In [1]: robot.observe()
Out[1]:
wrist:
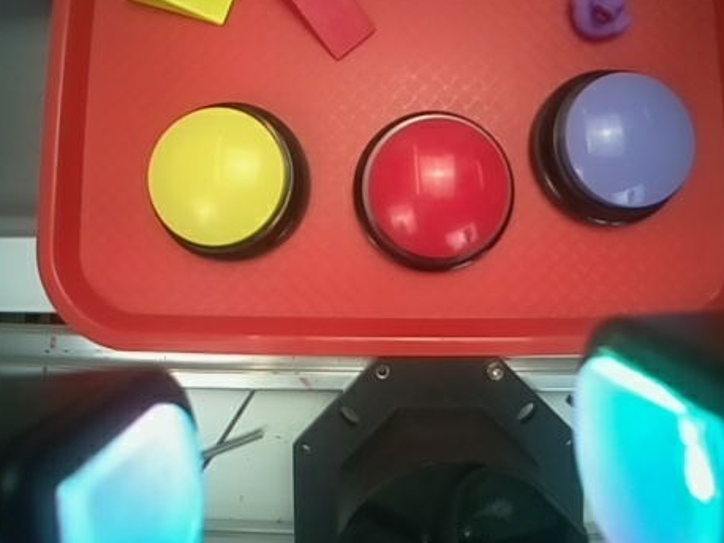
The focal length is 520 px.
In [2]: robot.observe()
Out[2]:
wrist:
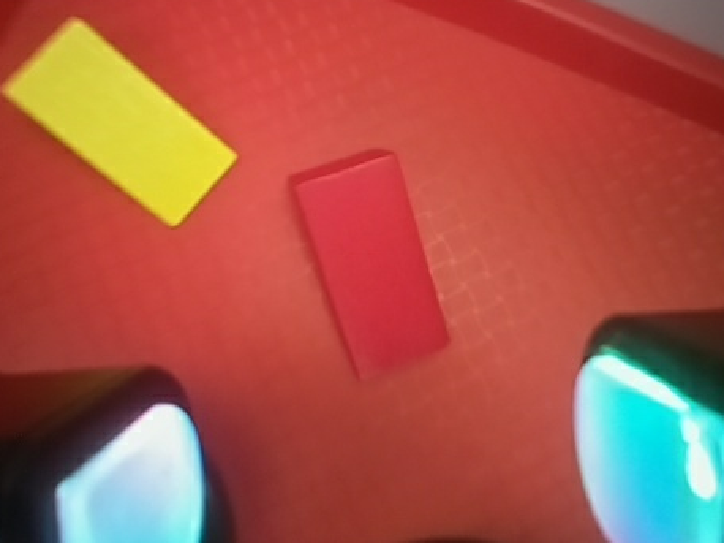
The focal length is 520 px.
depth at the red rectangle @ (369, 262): 5.6 in
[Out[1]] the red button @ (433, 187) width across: 3.1 in
